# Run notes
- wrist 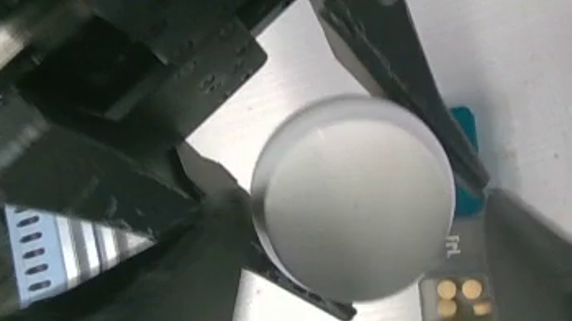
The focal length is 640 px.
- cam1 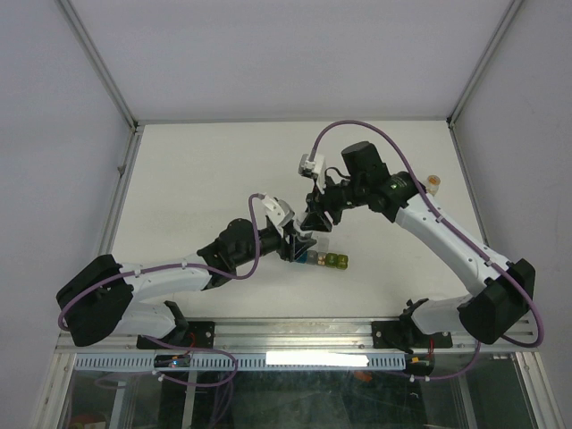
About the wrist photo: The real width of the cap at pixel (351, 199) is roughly 0.04 m.
